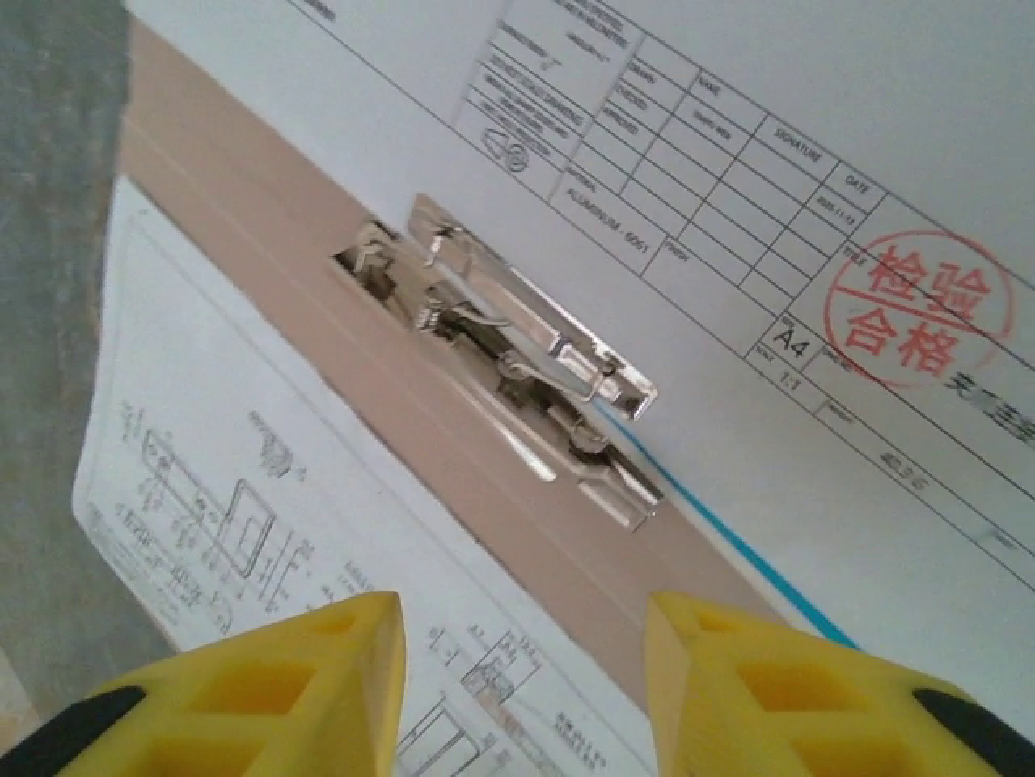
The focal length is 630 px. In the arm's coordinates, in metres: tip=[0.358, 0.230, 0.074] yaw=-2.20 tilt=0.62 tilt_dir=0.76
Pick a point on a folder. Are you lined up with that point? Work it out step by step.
Folder: at (277, 243)
Where the gripper would land if lowered straight down: (679, 468)
Gap right in the image: about -0.128 m
Gap up in the image: about 0.040 m
Image right, in the arm's axes = (cos(yaw), sin(yaw)) = (cos(-2.20), sin(-2.20)) = (-0.589, -0.808)
Image up, in the arm's axes = (-sin(yaw), cos(yaw)) = (0.808, -0.589)
Move = gap right * image right + gap up * image up = -0.128 * (-0.589, -0.808) + 0.040 * (0.808, -0.589) = (0.108, 0.080) m
New position = tip + move = (0.358, 0.230) + (0.108, 0.080) = (0.466, 0.310) m
Length of the move = sqrt(0.108^2 + 0.080^2) = 0.134 m
Lined up (within 0.02 m)? 0.134 >= 0.02, so no
